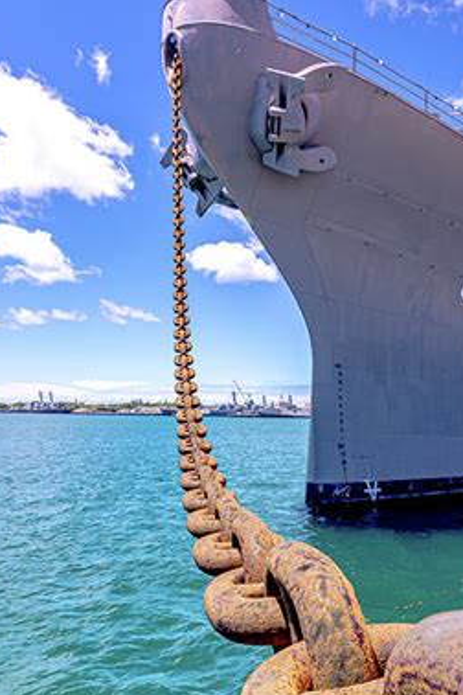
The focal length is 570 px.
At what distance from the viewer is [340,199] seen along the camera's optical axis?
11.0m

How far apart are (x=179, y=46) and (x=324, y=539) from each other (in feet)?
28.4

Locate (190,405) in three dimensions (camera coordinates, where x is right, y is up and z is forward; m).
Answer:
(-0.25, -0.39, 3.68)

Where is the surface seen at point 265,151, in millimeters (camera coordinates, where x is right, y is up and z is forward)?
(676, 3463, 10697)

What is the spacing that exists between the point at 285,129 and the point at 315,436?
560 cm

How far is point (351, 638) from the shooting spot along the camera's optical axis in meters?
1.04

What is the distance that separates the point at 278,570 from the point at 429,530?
30.8 feet

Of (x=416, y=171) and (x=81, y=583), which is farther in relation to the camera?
(x=416, y=171)

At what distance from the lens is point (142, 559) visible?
9311 mm

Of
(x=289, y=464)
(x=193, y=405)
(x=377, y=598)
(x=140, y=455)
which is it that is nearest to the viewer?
(x=193, y=405)

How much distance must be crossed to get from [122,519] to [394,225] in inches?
352

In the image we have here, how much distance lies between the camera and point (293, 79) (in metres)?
10.2

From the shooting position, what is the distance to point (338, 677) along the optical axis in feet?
3.23

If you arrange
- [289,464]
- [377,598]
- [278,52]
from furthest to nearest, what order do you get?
[289,464]
[278,52]
[377,598]

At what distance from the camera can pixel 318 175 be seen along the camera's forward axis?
10810 mm

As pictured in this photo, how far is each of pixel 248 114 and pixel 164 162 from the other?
3393mm

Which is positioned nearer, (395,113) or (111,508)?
(395,113)

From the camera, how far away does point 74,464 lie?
30473 millimetres

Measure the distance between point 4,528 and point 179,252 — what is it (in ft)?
34.8

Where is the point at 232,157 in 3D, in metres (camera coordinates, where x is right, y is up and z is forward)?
(0.09, 3.39, 10.86)

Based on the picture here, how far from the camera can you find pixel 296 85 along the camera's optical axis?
10.2 meters

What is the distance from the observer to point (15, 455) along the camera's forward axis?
122ft
